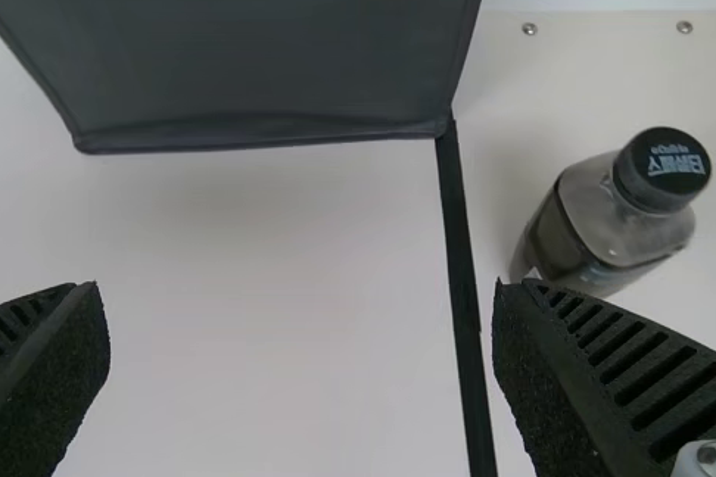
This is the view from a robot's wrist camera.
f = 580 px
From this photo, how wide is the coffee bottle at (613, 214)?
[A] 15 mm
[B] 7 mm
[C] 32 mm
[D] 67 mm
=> D
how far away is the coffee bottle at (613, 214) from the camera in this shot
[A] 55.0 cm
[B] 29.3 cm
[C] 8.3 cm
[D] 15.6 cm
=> B
